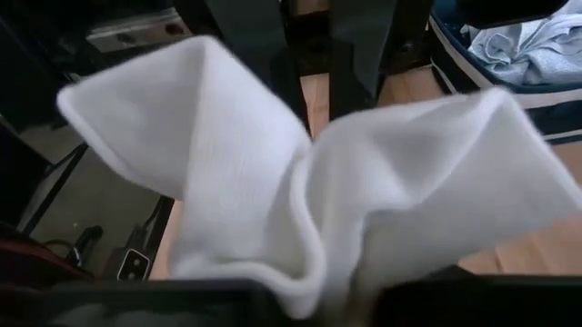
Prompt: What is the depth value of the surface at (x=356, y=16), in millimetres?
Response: 89 mm from the camera.

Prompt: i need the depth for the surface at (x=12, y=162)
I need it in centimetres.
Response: About 202 cm.

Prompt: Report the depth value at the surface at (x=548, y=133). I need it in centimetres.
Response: Depth: 39 cm.

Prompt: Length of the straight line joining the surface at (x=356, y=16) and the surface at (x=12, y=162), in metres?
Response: That's roughly 2.77 m.

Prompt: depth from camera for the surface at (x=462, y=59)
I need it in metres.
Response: The surface at (x=462, y=59) sits about 0.40 m away.

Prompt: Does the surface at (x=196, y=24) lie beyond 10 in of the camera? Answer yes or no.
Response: No

